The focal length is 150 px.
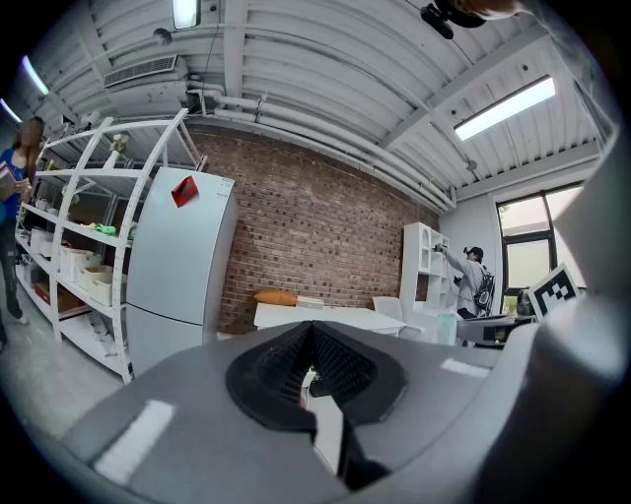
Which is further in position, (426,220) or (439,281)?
(426,220)

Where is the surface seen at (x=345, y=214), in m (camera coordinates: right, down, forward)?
(0.386, -0.447, 1.769)

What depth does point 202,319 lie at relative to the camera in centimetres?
65.9

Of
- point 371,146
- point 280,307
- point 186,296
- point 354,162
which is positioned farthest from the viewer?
point 354,162

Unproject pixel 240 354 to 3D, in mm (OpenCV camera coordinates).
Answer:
(-36, 52, 61)

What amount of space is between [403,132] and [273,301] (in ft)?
7.692

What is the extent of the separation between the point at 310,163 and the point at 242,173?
0.806m

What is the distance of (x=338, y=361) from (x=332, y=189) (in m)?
1.871

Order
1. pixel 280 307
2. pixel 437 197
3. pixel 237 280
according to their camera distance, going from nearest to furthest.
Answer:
1. pixel 280 307
2. pixel 237 280
3. pixel 437 197

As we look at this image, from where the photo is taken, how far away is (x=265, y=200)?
1448 millimetres

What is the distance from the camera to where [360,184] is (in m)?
1.919

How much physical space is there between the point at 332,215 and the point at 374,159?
0.934m

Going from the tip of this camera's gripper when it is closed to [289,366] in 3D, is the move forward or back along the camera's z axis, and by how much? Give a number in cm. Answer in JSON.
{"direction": "back", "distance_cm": 3.0}

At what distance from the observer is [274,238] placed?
1443 mm

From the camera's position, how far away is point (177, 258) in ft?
2.084

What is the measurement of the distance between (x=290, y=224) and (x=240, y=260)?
0.606m

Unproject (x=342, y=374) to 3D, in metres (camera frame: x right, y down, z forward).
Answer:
(0.017, 0.074, 0.073)

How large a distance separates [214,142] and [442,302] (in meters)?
3.956

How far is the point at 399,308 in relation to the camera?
1.718 m

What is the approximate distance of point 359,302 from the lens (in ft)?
5.647

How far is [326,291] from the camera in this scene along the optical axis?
1.584 meters

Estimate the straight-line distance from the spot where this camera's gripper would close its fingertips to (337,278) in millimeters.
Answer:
1578

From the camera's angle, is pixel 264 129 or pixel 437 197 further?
pixel 437 197

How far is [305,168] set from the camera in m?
1.645

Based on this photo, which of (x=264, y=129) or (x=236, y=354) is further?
(x=264, y=129)

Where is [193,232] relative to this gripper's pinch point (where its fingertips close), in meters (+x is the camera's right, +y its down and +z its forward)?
(-0.655, -0.150, 0.568)

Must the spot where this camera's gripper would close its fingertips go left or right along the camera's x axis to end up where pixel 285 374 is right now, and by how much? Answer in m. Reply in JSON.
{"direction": "left", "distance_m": 0.025}
